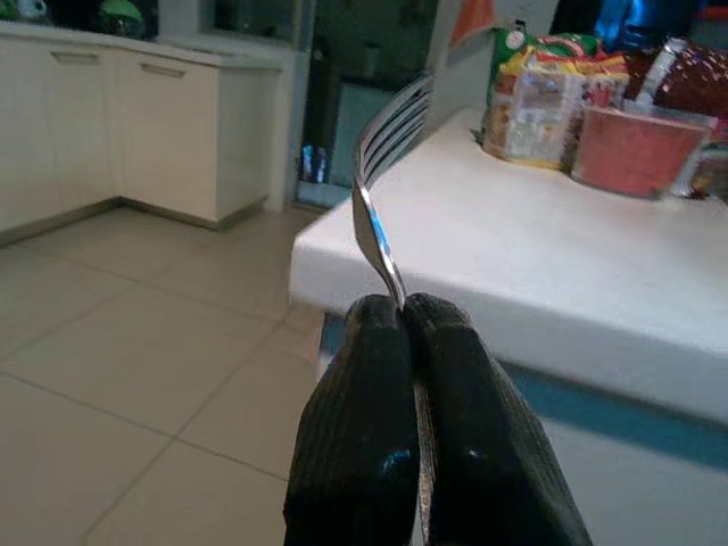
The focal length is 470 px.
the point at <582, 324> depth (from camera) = 21.0 centimeters
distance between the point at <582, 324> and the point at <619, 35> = 61.4 centimeters
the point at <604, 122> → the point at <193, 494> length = 93.7 centimeters
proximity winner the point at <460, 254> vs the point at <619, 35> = the point at <460, 254>
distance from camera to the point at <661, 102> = 55.8 centimeters
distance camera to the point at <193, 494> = 90.0 centimeters
